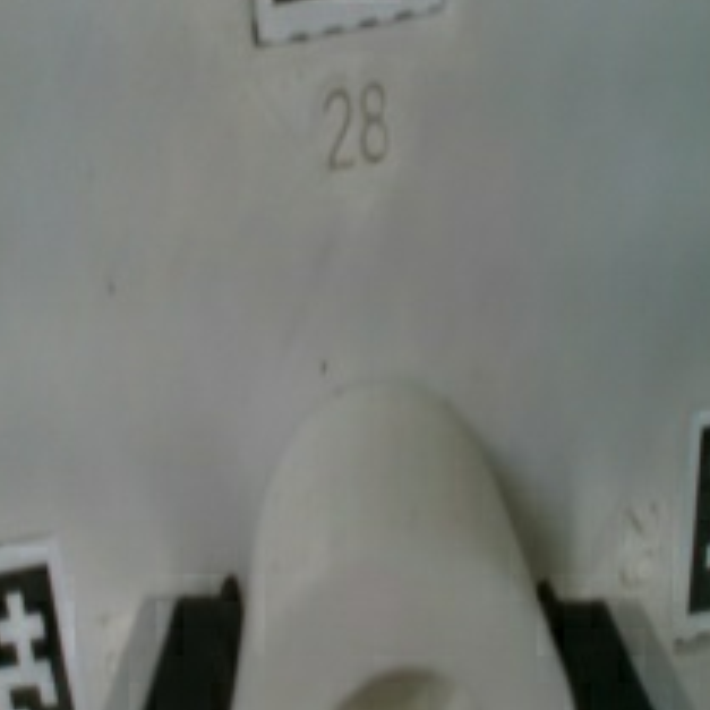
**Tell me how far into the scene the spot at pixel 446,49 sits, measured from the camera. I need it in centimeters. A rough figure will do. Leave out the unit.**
8

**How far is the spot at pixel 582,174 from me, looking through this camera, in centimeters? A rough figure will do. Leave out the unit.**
8

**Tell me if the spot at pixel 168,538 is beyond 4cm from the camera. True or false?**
true

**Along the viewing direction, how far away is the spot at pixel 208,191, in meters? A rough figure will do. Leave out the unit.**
0.08

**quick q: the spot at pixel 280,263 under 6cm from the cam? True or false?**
false

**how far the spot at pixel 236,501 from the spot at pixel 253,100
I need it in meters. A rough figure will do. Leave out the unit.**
0.04

